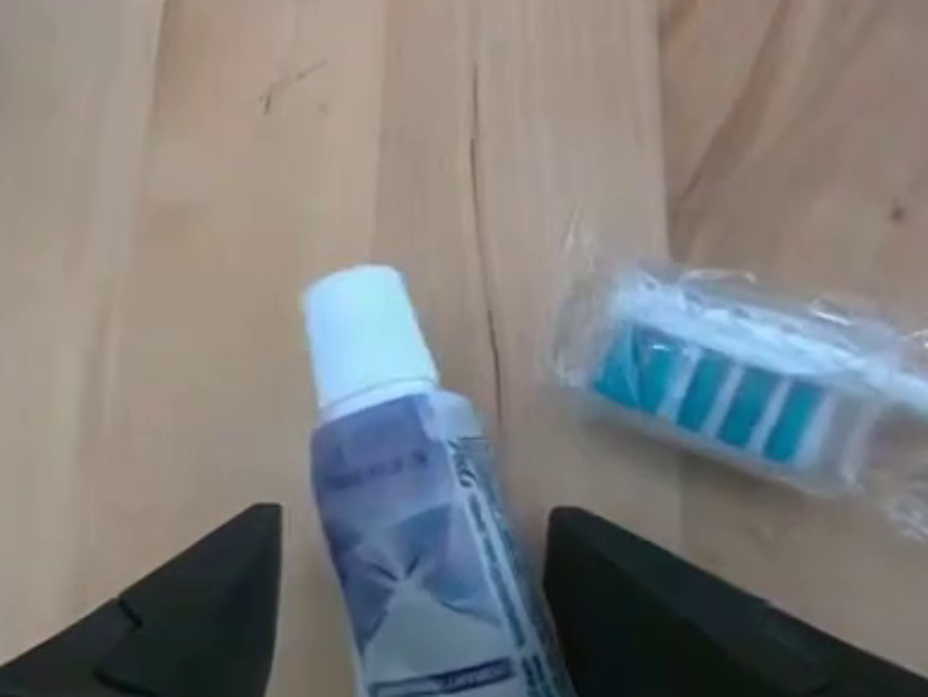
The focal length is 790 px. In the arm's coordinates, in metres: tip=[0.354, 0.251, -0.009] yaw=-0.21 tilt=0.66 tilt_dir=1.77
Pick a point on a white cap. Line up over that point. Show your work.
White cap: pixel (369, 340)
Going straight down, the gripper lands at: (434, 534)
Error right in the image: about -0.004 m
Error up in the image: about 0.024 m
Image right, in the arm's axes = (cos(yaw), sin(yaw)) = (cos(-0.21), sin(-0.21)) = (0.978, -0.208)
Image up, in the arm's axes = (-sin(yaw), cos(yaw)) = (0.208, 0.978)
Move = error right * image right + error up * image up = -0.004 * (0.978, -0.208) + 0.024 * (0.208, 0.978) = (0.001, 0.024) m
Target = tip + move = (0.354, 0.251) + (0.001, 0.024) = (0.355, 0.275) m
Length of the move = sqrt(0.001^2 + 0.024^2) = 0.024 m
Lined up to begin with (within 0.02 m)? 0.024 >= 0.02, so no
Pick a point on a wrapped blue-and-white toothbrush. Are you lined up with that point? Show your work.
Wrapped blue-and-white toothbrush: pixel (847, 409)
Going straight down, the gripper lands at: (434, 534)
Error right in the image: about 0.053 m
Error up in the image: about 0.014 m
Image right, in the arm's axes = (cos(yaw), sin(yaw)) = (cos(-0.21), sin(-0.21)) = (0.978, -0.208)
Image up, in the arm's axes = (-sin(yaw), cos(yaw)) = (0.208, 0.978)
Move = error right * image right + error up * image up = 0.053 * (0.978, -0.208) + 0.014 * (0.208, 0.978) = (0.055, 0.003) m
Target = tip + move = (0.354, 0.251) + (0.055, 0.003) = (0.409, 0.254) m
Length of the move = sqrt(0.055^2 + 0.003^2) = 0.055 m
Lined up (within 0.02 m)? 0.055 >= 0.02, so no
